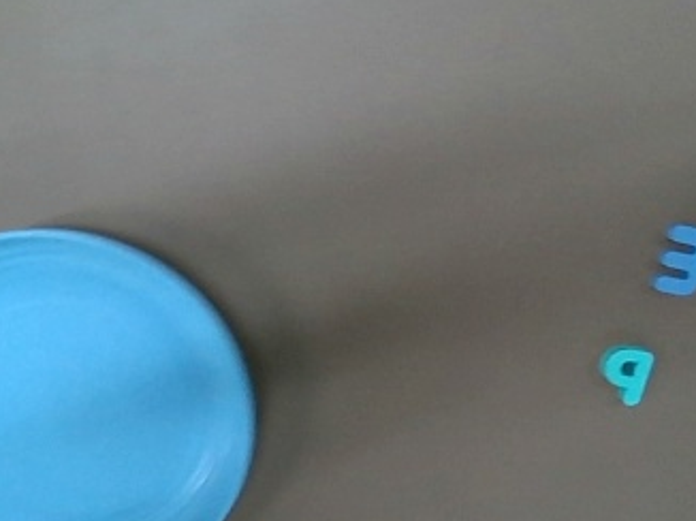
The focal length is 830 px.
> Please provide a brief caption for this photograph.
Tabletop items on a plain surface
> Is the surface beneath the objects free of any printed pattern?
Yes, it is plain.
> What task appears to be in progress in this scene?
Unclear; possibly moving letters to a plate
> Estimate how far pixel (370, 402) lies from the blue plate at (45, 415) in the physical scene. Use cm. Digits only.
16.9
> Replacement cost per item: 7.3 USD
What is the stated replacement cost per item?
7.3 USD
